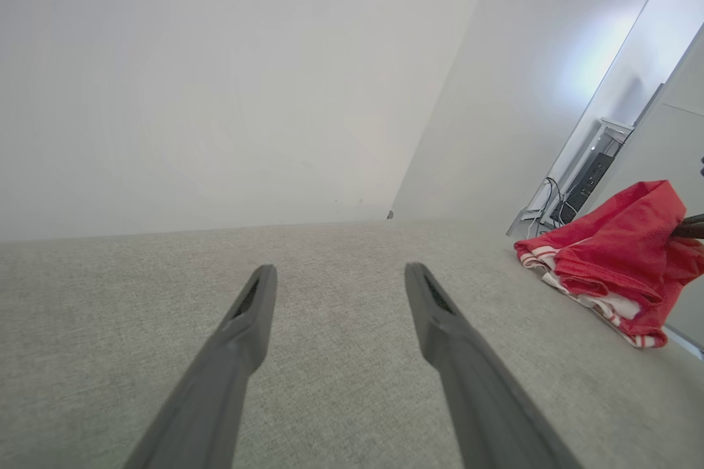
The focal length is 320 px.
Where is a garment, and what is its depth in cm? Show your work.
Position in the image: (614, 261)
Opposite edges: (591, 212), (662, 346)
Apparent size = sqrt((662 - 591)**2 + (346 - 212)**2) = 152 px
Physical size ~ 17.2 cm
Distance from the camera = focal length * physical size / apparent size = 320 * 17.2 / 152 = 36.2 cm
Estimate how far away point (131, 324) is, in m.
0.172
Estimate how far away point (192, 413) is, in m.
0.060
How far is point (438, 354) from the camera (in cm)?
7.7
